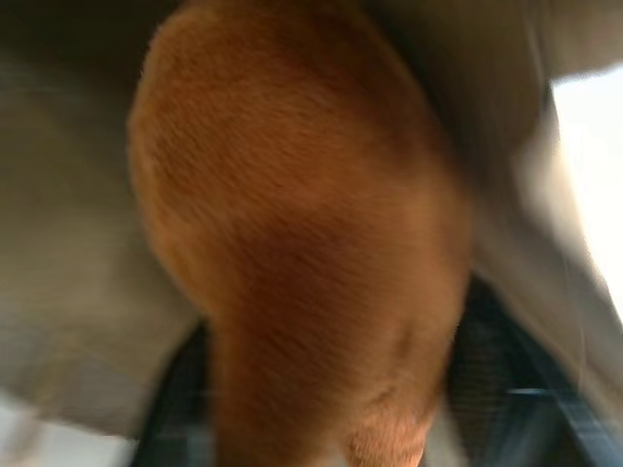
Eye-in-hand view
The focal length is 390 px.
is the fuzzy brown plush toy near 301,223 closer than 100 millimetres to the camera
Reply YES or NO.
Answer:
YES
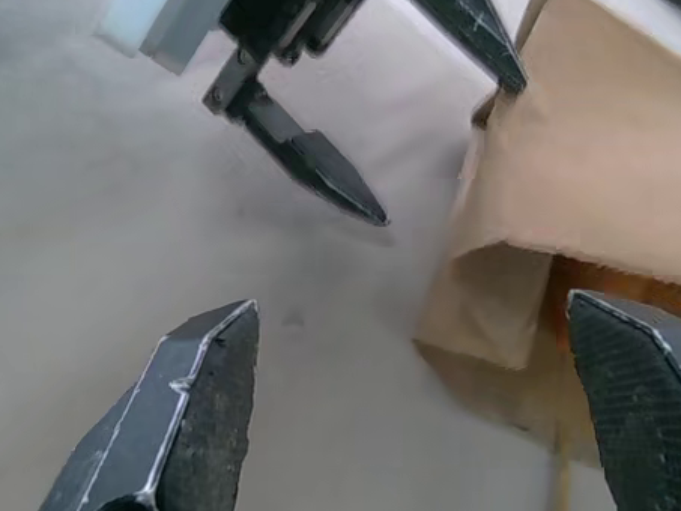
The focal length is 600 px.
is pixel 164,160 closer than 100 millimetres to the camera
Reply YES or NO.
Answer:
NO
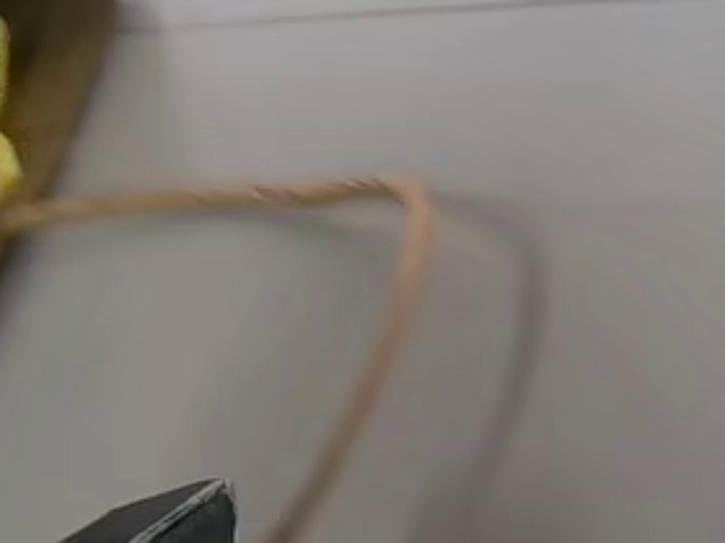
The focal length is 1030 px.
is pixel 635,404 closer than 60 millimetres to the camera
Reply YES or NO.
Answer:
NO
